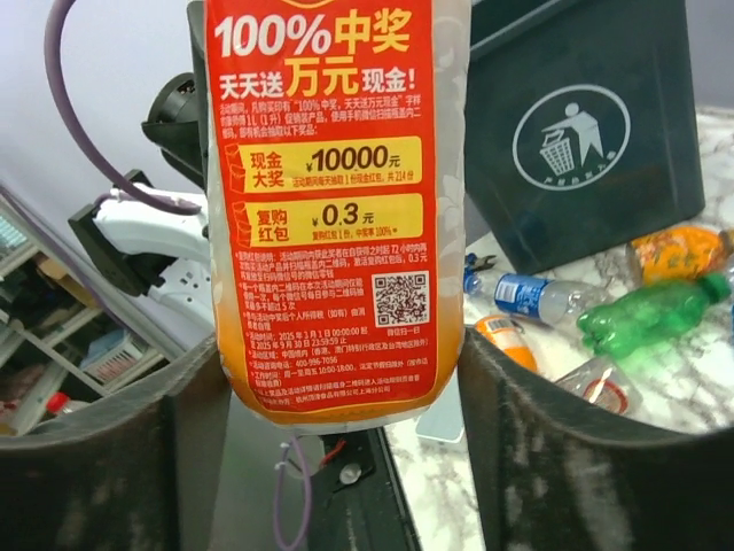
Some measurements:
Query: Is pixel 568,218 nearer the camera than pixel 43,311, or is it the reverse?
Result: Pixel 568,218 is closer to the camera.
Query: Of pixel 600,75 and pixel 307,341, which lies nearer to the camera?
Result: Pixel 307,341 is the nearer one.
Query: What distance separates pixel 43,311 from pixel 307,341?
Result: My estimate is 282.8 centimeters.
